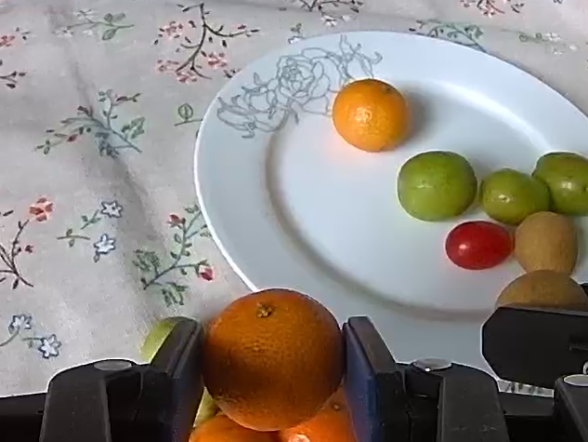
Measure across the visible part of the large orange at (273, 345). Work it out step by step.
Real span ~ 3.1 cm
Edge pixels: (273, 289), (273, 430)
Apparent span = 430 - 289 = 141 px
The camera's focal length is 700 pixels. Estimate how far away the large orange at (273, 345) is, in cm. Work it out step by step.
Depth = focal length * real span / apparent span = 700 * 3.1 / 141 = 15.4 cm
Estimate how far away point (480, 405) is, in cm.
9.3
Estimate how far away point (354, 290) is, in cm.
25.3
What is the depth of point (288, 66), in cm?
33.4
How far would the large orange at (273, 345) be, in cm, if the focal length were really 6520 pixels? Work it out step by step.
Depth = focal length * real span / apparent span = 6520 * 3.1 / 141 = 143.3 cm
